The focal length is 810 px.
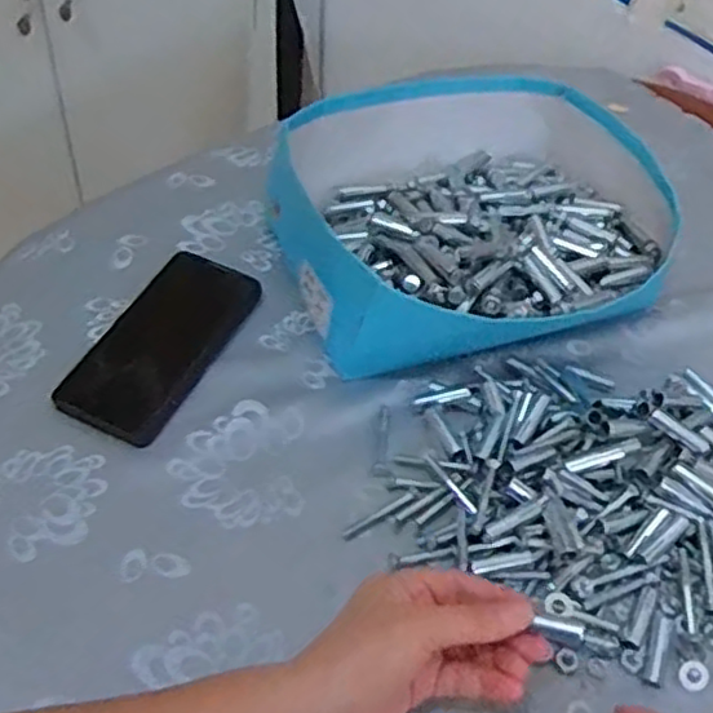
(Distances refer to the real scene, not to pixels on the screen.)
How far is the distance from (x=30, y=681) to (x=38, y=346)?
9.33 inches

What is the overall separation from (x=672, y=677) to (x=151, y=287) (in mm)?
440

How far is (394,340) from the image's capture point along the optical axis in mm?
557

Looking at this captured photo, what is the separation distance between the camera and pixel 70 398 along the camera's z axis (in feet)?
1.79

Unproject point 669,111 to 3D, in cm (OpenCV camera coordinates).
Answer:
(33.7, -26.4, 87.1)

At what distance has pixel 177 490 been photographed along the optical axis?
1.695ft

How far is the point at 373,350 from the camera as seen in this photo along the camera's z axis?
1.847ft

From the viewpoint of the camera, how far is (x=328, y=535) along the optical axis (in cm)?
50.6

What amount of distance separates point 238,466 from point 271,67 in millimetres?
1006

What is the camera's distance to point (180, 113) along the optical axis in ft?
4.52

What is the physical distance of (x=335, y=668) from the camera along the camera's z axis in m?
0.37

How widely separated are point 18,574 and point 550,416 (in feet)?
1.16

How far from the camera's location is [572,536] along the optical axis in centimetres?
49.5

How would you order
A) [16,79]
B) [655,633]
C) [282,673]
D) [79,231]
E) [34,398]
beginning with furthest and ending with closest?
[16,79] > [79,231] > [34,398] > [655,633] > [282,673]

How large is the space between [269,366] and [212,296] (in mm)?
76

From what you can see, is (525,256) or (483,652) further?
(525,256)

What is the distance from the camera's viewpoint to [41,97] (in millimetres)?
1270

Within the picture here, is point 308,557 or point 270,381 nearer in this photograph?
point 308,557

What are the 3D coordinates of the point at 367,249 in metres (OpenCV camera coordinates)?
(0.008, -0.082, 0.623)

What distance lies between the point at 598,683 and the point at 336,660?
0.585 feet

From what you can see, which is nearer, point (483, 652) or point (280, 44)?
point (483, 652)

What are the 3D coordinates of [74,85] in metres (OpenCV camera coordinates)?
(-0.446, -0.428, 1.273)

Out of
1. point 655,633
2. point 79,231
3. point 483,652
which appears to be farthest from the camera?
point 79,231
